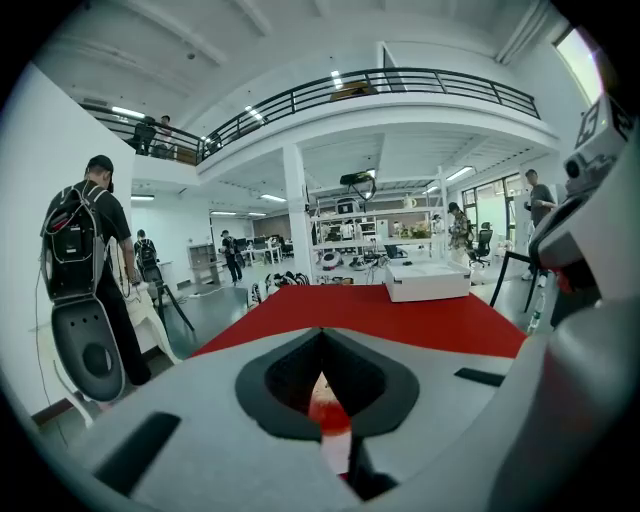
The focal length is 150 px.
the spot at (245, 309) range from camera:
202 cm.
range delta the spot at (187, 236) minus the spot at (220, 306):
129 cm.
the spot at (271, 231) distance from the spot at (319, 176):
297 cm.
closer to viewer the spot at (243, 159) vs the spot at (319, 176):
The spot at (243, 159).
the spot at (185, 213) vs the spot at (271, 231) farther:
The spot at (271, 231).
